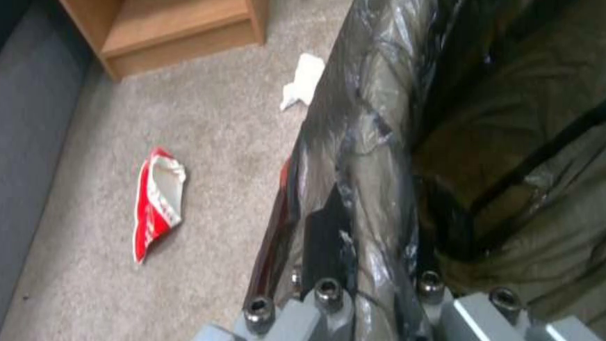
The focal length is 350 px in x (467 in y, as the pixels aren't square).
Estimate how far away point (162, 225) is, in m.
0.589
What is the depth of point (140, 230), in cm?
60.2
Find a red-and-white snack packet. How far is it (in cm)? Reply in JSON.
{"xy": [155, 198], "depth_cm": 58.4}
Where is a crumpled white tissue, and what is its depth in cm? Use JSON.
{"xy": [301, 81], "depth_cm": 68.6}
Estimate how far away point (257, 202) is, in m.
0.612
